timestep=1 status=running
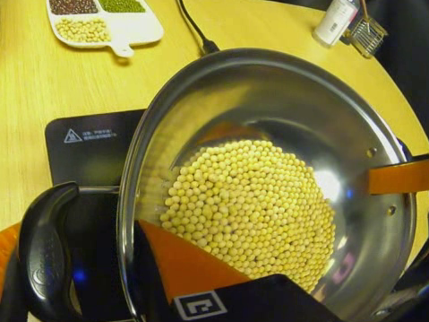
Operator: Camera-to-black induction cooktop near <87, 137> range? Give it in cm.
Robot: 19.6 cm from the camera.
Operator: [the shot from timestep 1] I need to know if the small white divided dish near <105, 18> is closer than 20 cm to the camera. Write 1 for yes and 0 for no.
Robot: 0
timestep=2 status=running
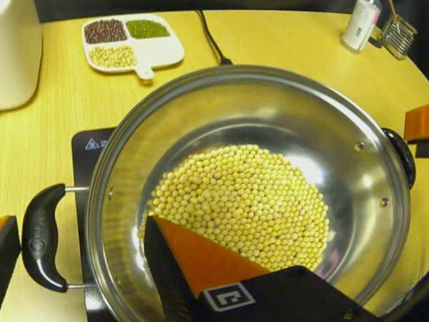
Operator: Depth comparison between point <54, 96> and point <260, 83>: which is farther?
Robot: Point <54, 96> is further.
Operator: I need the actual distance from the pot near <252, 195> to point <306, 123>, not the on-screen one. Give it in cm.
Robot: Just about 8.9 cm.
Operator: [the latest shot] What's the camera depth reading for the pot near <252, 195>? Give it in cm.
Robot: The depth is 25.1 cm.
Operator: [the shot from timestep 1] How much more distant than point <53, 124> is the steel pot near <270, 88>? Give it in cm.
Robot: Just about 4.3 cm.
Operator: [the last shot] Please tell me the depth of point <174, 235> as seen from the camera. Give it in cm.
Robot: It's about 13.7 cm away.
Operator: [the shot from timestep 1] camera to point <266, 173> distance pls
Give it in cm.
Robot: About 24.7 cm.
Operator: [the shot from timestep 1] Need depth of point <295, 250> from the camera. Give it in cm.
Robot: It's roughly 23.2 cm from the lens.
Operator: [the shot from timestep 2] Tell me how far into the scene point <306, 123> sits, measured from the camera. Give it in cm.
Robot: It's roughly 26.4 cm from the lens.
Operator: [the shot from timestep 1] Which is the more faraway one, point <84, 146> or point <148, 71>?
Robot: Point <148, 71> is more distant.
